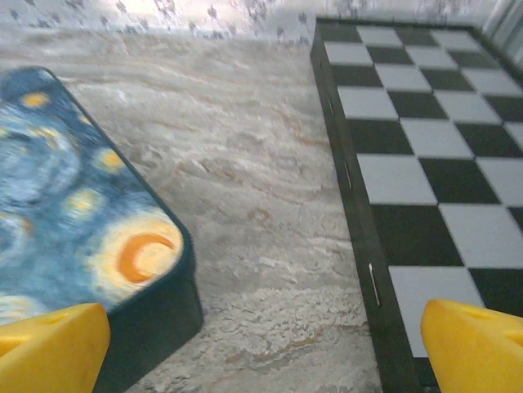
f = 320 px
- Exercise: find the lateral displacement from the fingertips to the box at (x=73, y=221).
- Best guess: 73 mm left.
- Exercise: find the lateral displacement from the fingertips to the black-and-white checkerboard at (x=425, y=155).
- Best guess: 106 mm right.
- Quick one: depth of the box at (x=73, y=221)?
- Roughly 122 mm.
